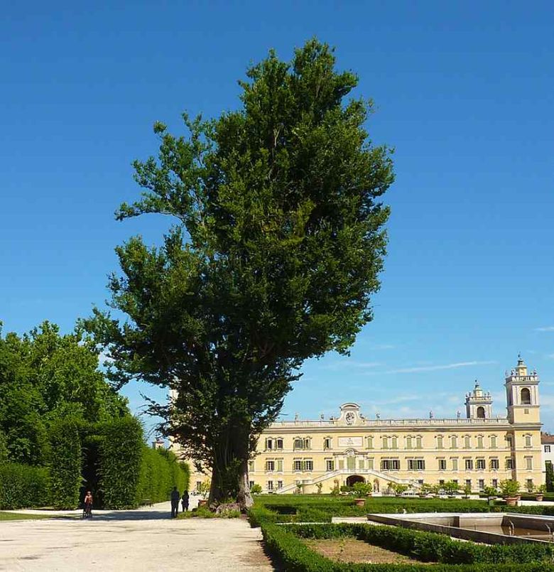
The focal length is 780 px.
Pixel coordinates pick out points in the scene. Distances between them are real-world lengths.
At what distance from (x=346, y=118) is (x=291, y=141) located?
223cm

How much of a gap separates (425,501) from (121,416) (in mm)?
22826

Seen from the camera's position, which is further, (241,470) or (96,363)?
(96,363)

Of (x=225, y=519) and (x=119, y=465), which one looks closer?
(x=225, y=519)

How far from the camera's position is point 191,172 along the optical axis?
27359mm

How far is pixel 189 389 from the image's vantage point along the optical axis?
26578 millimetres

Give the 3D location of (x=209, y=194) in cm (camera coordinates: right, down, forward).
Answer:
(-239, -322, 2748)

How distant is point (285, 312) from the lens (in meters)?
25.3

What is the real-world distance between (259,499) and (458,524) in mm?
22851

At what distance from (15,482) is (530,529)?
2396 centimetres

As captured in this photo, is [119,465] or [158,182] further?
[119,465]

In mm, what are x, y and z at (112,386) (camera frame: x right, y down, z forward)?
(-5704, 3499, 27094)

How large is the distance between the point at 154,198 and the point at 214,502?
35.3ft

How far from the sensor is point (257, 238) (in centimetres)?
2514

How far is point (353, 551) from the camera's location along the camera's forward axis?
16141 millimetres

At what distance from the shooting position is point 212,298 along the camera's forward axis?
2495 centimetres

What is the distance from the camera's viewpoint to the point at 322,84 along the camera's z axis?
27.2 meters

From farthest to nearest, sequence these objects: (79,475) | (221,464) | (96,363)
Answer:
1. (96,363)
2. (79,475)
3. (221,464)

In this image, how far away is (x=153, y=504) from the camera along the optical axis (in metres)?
45.3

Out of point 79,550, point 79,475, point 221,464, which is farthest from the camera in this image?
point 79,475

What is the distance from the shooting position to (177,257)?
2550 cm

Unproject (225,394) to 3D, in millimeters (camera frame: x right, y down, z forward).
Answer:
(-1695, 3576, 25703)

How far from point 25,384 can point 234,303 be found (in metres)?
23.6
